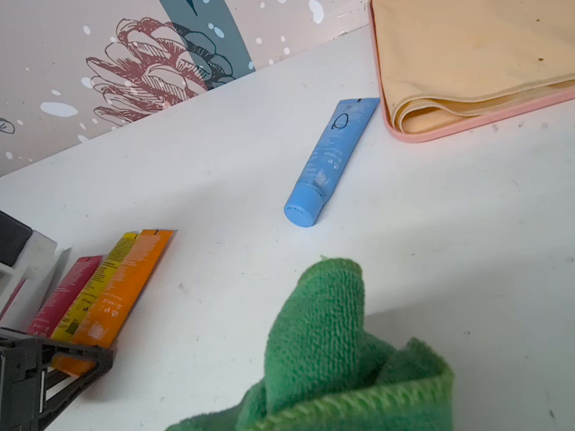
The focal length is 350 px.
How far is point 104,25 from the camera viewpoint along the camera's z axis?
0.480 meters

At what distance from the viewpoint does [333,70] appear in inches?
13.79

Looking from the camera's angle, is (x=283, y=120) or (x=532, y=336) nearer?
(x=532, y=336)

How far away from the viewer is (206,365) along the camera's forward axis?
0.813ft

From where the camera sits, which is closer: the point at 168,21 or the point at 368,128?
the point at 368,128

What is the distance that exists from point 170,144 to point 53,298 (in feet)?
0.639

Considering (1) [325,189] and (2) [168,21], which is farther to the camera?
(2) [168,21]

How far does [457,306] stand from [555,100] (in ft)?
0.471

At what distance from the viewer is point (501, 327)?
0.182 m

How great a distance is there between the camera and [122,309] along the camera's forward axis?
304 millimetres

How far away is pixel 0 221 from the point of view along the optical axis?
0.801ft

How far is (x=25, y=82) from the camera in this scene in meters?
0.564

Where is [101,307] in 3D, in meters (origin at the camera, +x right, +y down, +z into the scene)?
(-0.166, 0.078, 0.313)

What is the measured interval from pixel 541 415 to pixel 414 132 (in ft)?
0.589

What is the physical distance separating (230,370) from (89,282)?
0.189 m

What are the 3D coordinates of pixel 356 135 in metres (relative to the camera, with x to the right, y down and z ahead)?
(0.056, -0.059, 0.287)

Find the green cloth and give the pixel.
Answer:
[326,423]

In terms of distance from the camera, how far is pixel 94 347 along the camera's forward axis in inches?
11.02
